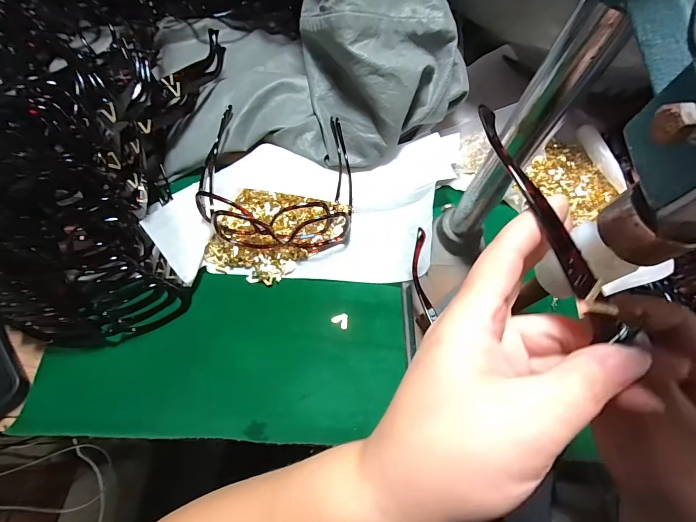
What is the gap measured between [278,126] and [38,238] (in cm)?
24.8

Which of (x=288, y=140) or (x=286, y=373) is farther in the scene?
(x=288, y=140)

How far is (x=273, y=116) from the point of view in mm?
400

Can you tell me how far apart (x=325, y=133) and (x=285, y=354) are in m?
0.250

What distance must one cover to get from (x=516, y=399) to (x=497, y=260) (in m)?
0.054

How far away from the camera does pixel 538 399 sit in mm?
115

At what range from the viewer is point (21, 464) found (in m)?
0.611

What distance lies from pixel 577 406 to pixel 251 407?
0.260m

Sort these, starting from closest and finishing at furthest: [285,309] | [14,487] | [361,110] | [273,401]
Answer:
[273,401] → [285,309] → [361,110] → [14,487]

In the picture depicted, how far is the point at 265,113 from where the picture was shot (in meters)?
0.401

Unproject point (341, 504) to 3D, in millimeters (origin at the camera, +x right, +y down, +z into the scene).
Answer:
(-3, 98, 136)

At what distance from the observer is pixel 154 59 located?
0.476 metres

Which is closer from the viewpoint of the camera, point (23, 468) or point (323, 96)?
point (323, 96)

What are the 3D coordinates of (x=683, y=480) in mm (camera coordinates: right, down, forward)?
(143, 94, 145)

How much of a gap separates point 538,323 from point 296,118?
34.1 centimetres

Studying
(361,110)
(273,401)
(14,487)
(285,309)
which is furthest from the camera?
(14,487)

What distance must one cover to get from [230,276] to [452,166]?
271 millimetres

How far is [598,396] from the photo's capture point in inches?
4.66

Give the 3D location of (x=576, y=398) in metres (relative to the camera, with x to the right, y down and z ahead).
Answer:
(0.078, 0.047, 0.116)

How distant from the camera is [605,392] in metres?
0.120

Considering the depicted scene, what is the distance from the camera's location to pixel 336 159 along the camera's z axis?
39.2 centimetres

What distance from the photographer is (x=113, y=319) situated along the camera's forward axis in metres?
0.311

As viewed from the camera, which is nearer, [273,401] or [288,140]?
[273,401]
